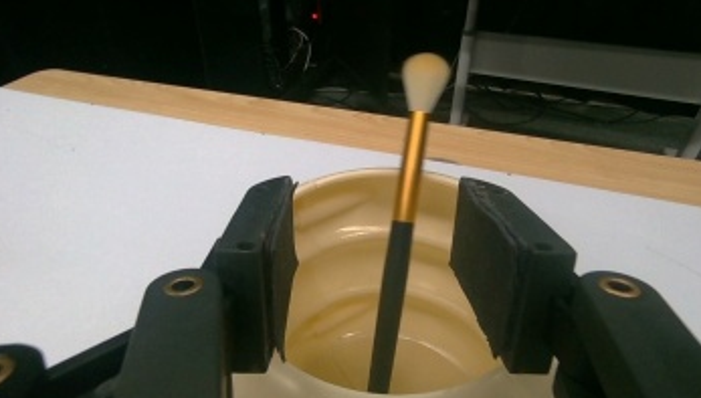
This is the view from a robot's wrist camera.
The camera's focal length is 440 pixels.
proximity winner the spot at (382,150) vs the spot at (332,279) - the spot at (332,279)
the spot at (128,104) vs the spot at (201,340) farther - the spot at (128,104)
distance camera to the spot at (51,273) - 25 cm
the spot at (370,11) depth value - 162 cm
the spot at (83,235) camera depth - 28 cm
